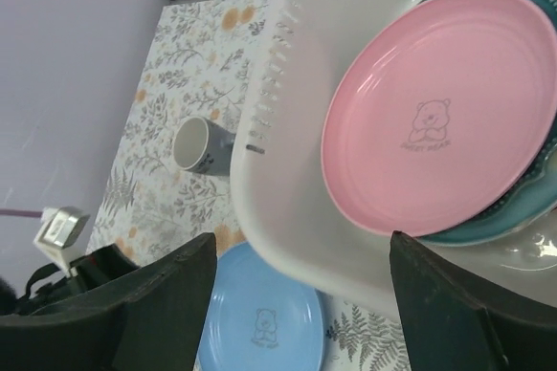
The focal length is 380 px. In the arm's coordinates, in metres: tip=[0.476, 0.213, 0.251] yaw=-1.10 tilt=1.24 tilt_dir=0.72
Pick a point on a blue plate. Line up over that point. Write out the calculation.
Blue plate: pixel (260, 351)
Where the gripper would land: (460, 273)
Offset right in the picture ≈ -0.234 m
Offset up in the picture ≈ -0.080 m
Picture right, in the arm's axes = (cos(yaw), sin(yaw)) = (cos(-1.10), sin(-1.10)) = (0.454, -0.891)
Picture up, in the arm's axes = (-sin(yaw), cos(yaw)) = (0.891, 0.454)
Move = offset right · picture right + offset up · picture up = -0.234 · (0.454, -0.891) + (-0.080) · (0.891, 0.454) = (-0.178, 0.172) m
Target = tip + move = (0.476, 0.213) + (-0.178, 0.172) = (0.298, 0.385) m
Distance to move = √((-0.178)² + 0.172²) = 0.248 m
Lined up already (within 0.02 m)? 0.248 ≥ 0.02, so no
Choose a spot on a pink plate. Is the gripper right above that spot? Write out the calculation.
Pink plate: pixel (441, 114)
Where the gripper would land: (460, 273)
Offset right in the picture ≈ 0.020 m (measured in the arm's xy plane; from this camera angle, the point appears left of the landing spot)
Offset up in the picture ≈ 0.113 m
Picture right, in the arm's axes = (cos(yaw), sin(yaw)) = (cos(-1.10), sin(-1.10)) = (0.454, -0.891)
Picture up, in the arm's axes = (-sin(yaw), cos(yaw)) = (0.891, 0.454)
Move = offset right · picture right + offset up · picture up = 0.020 · (0.454, -0.891) + 0.113 · (0.891, 0.454) = (0.110, 0.033) m
Target = tip + move = (0.476, 0.213) + (0.110, 0.033) = (0.586, 0.246) m
Distance to move = √(0.110² + 0.033²) = 0.115 m
Lined up (within 0.02 m)? 0.115 ≥ 0.02, so no
